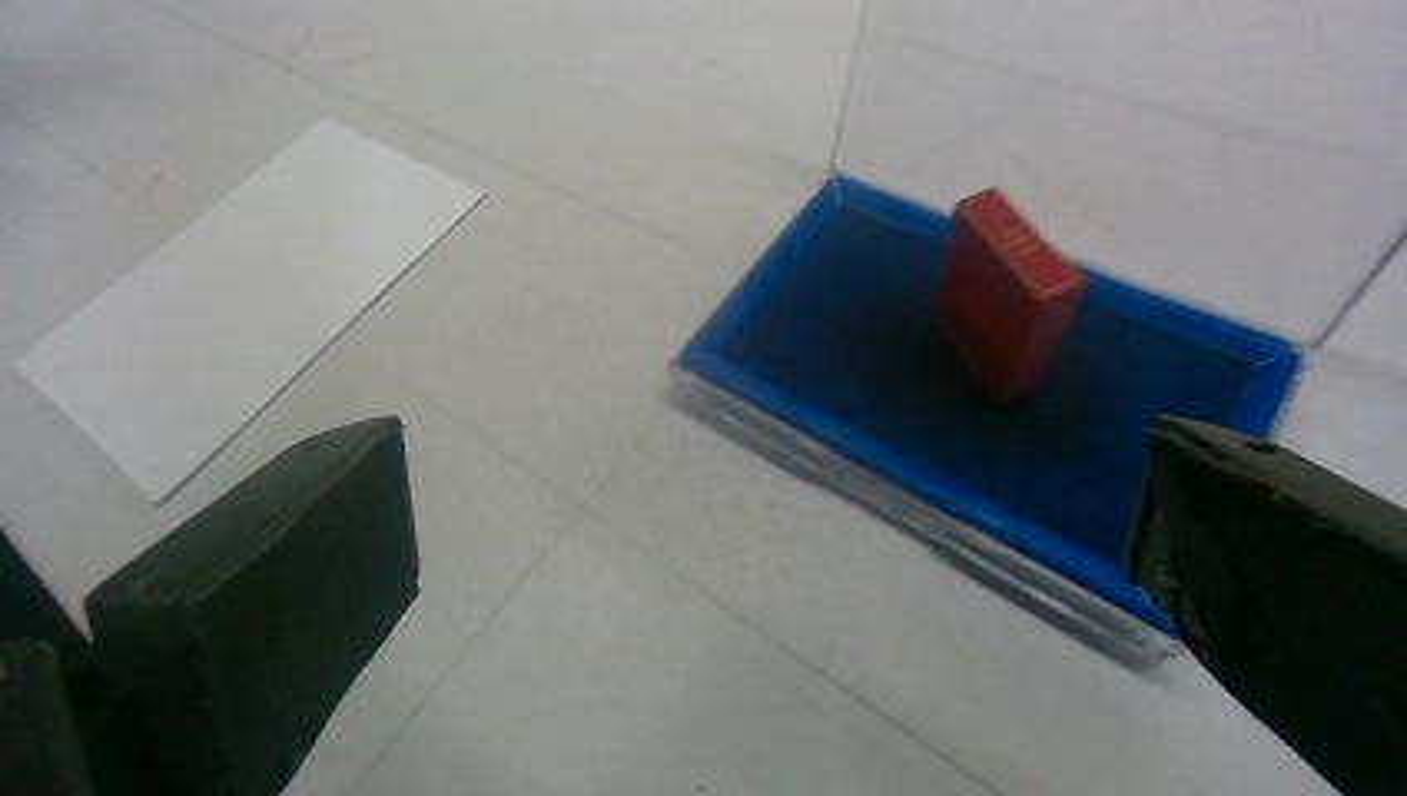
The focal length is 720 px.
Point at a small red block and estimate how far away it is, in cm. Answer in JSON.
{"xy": [1007, 290], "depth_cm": 15.4}
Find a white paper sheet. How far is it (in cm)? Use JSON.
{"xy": [250, 300], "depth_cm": 26.2}
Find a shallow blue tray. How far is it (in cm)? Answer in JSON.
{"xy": [781, 306], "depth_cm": 20.6}
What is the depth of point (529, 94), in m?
0.30
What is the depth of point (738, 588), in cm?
18.1
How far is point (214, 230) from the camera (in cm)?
28.6
